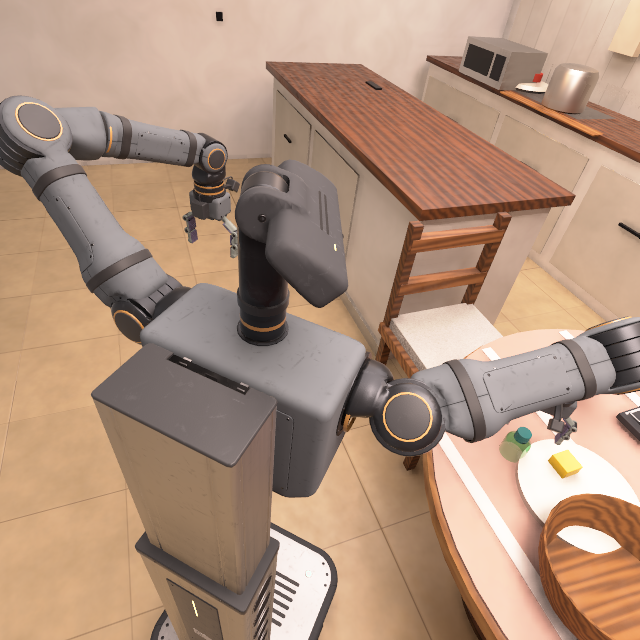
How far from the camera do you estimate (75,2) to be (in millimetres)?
3037

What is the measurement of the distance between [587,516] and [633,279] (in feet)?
7.248

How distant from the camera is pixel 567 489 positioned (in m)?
1.003

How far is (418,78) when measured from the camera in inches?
167.63

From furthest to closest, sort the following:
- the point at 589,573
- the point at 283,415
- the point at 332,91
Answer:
the point at 332,91
the point at 589,573
the point at 283,415

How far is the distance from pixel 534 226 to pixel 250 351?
1925mm

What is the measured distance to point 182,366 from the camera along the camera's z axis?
50.1 centimetres

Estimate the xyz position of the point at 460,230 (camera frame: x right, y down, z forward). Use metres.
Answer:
(0.531, -0.338, 1.635)

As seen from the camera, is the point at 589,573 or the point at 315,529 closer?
the point at 589,573

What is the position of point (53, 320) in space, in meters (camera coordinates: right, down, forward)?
(-1.435, 0.003, 2.330)

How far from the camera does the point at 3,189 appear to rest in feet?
10.841

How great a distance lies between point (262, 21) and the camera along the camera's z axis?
349.6 centimetres

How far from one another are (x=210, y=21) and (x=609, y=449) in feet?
12.606

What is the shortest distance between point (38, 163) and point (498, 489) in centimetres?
110.0

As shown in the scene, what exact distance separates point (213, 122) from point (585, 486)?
12.825 feet

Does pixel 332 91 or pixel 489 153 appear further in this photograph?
pixel 332 91

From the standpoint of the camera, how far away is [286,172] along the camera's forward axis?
0.469m

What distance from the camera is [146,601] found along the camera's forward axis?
1.423m

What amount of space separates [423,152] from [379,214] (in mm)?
390

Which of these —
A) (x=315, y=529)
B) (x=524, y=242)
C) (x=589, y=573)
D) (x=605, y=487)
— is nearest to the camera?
(x=589, y=573)

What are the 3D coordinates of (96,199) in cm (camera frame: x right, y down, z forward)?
(-33.3, -17.9, 64.4)

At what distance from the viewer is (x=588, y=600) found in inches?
33.05
